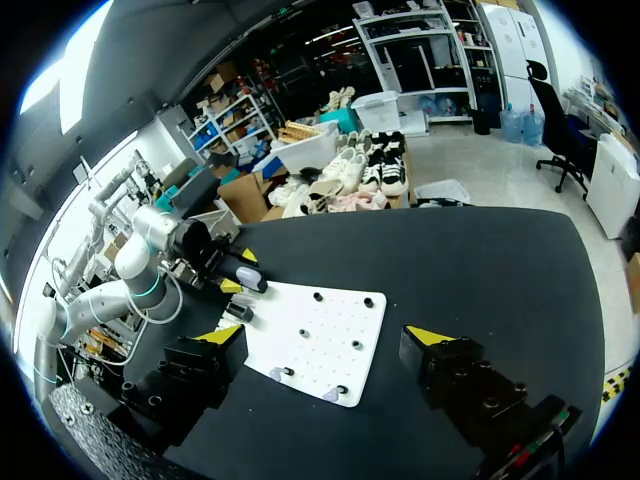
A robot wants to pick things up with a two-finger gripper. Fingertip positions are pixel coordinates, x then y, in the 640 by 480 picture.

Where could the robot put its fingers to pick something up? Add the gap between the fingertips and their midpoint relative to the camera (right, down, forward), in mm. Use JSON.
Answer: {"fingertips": [[238, 325], [249, 303]], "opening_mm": 45, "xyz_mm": [-145, 114, 349]}

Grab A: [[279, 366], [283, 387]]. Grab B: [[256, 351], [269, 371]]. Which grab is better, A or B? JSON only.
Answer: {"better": "A", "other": "misses"}

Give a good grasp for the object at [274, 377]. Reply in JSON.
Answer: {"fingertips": [[276, 364], [292, 387]]}

